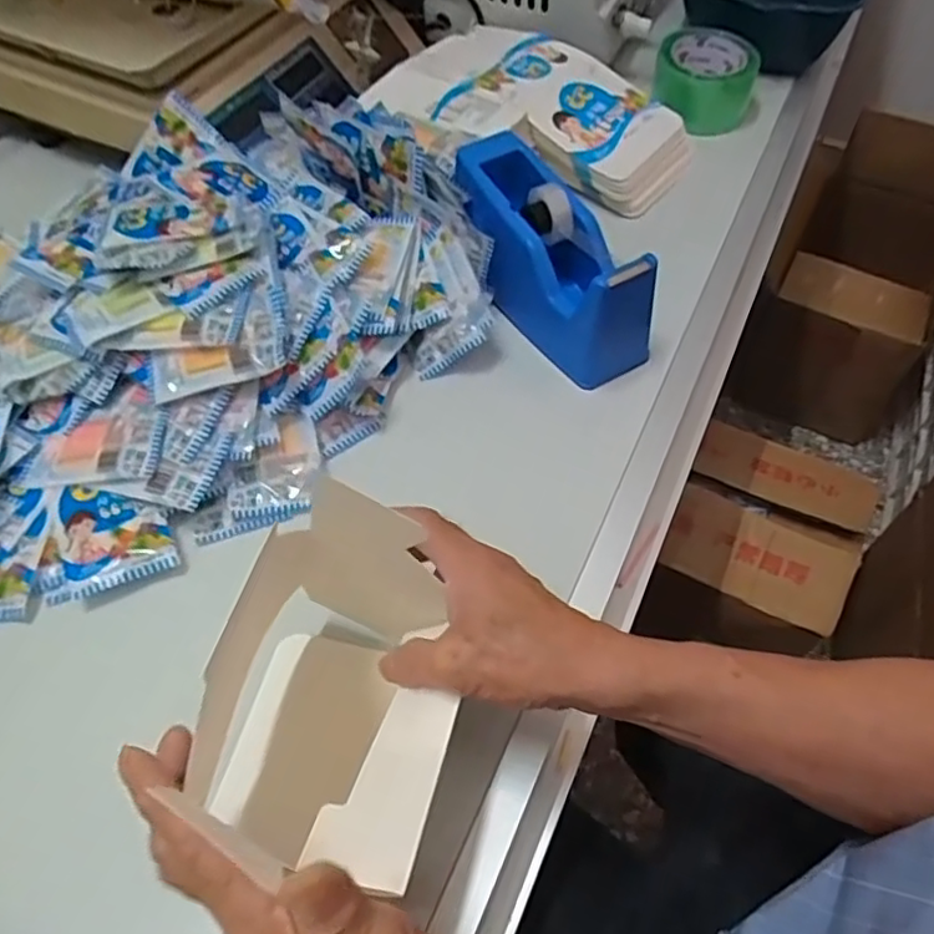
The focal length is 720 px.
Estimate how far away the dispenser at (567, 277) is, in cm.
57.3
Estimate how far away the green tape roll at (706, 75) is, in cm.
77.1
